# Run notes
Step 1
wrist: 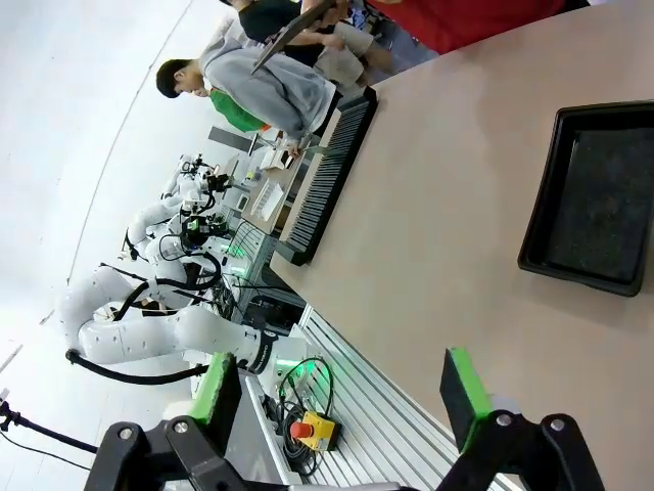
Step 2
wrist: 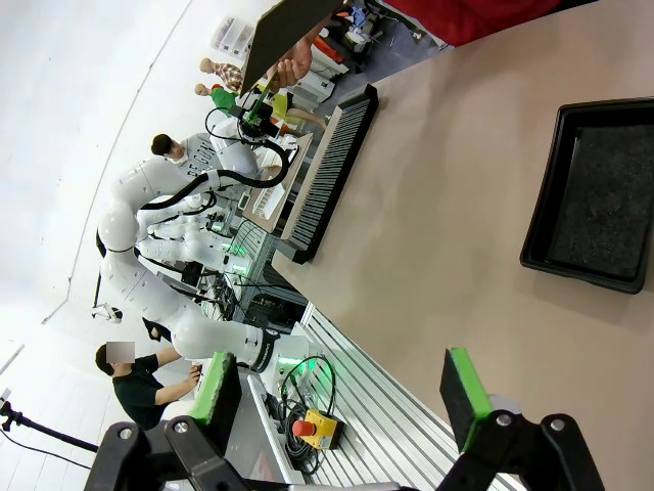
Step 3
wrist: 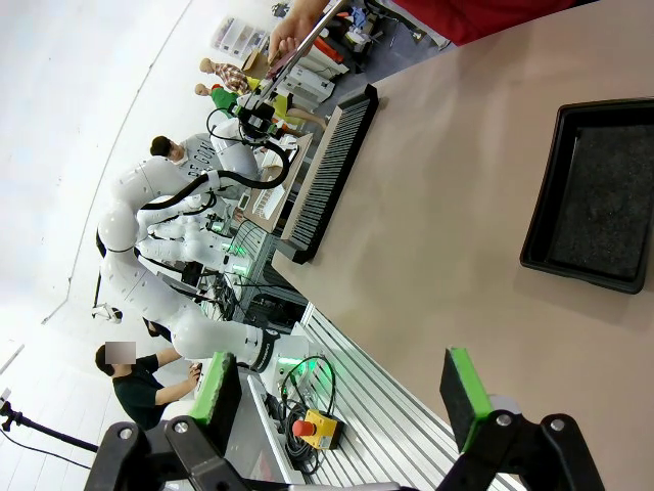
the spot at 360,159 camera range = 843 millimetres
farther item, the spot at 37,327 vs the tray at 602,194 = The spot at 37,327
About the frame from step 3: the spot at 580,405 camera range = 241 millimetres
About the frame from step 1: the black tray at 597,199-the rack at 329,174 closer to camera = The black tray
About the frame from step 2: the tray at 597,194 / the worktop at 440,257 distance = 236 millimetres
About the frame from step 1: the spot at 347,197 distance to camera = 824 millimetres
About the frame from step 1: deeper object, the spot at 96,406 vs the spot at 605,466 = The spot at 96,406
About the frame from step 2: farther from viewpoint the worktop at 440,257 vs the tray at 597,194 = The worktop
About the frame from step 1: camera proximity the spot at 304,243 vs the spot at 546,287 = The spot at 546,287
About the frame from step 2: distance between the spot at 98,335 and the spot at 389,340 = 4923 millimetres
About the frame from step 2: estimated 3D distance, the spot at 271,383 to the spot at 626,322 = 925 millimetres
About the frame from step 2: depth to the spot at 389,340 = 520 millimetres
